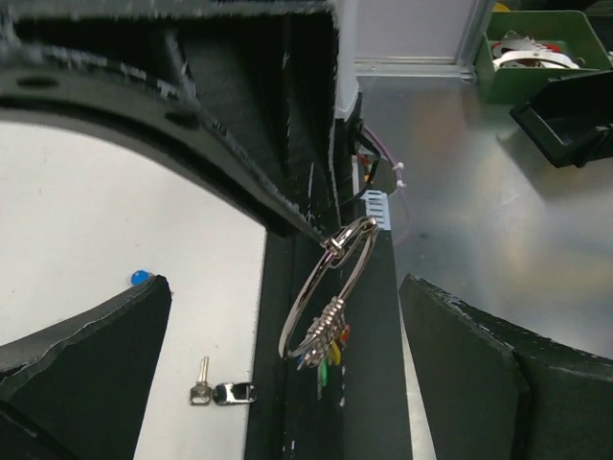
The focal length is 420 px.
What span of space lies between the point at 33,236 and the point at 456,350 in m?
0.604

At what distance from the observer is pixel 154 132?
124 millimetres

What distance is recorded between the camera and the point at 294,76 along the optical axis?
14.0 centimetres

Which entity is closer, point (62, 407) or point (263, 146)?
point (62, 407)

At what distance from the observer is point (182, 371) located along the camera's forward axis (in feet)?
1.462

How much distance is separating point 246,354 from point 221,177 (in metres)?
0.353

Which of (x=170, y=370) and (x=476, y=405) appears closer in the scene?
(x=476, y=405)

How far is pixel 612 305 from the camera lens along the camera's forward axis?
19.64 inches

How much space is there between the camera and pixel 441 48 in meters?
0.762

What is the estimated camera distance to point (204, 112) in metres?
0.107

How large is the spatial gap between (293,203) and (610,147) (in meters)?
0.644

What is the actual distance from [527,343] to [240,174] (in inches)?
3.45

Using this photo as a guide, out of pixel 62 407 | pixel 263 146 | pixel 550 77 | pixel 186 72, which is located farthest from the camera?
pixel 550 77

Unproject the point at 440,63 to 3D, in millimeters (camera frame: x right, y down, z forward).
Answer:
(247, -308, 780)

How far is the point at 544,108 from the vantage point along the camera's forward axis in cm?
65.5

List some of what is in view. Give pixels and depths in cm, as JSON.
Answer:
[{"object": "black-headed key", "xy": [226, 391], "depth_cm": 43.1}]

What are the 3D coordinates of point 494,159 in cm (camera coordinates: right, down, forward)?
(28.4, -10.6, 63.8)

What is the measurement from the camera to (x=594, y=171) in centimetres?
62.5
